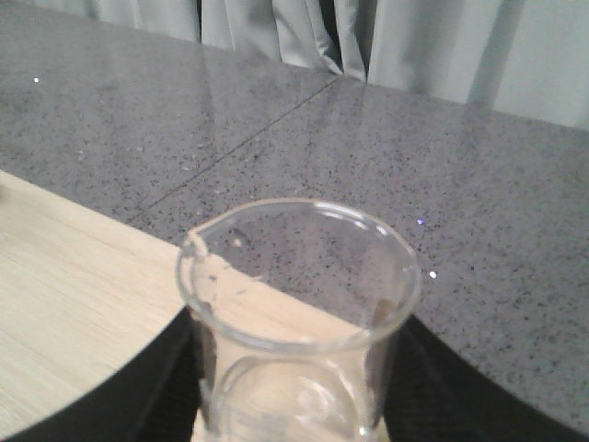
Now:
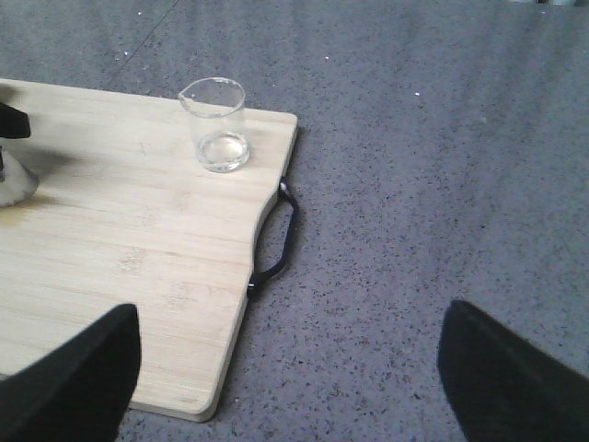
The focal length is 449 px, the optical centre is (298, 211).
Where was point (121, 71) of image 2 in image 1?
[180, 188]
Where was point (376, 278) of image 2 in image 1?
out of view
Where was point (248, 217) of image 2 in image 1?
out of view
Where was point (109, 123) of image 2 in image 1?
[91, 298]
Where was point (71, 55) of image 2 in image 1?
[125, 150]
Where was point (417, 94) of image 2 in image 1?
out of view
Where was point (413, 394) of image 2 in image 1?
out of view
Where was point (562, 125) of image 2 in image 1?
out of view
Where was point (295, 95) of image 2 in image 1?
[474, 306]
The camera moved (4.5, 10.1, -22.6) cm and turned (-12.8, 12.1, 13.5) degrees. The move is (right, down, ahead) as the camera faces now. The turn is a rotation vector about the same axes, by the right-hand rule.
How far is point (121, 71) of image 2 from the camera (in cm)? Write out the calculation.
Match in image 1: (180, 188)
Lens distortion: small
With the camera's turn undone = (180, 188) rotated by (12.8, -12.1, -13.5) degrees = (51, 123)
Disparity in x = 51 - 121 = -70 px
Pixels from centre = 51 - 298 = -247 px
Depth = (focal length * move right - pixels from centre * move ahead) / disparity = (449 * 4.5 - (-247) * (-22.6)) / (-70) = (2020.5 - 5582.2) / (-70) = -3561.7 / (-70) = 50.9 cm
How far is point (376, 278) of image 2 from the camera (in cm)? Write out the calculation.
Match in image 1: out of view, so can't triangulate
Estimated depth ≈ 32.5 cm
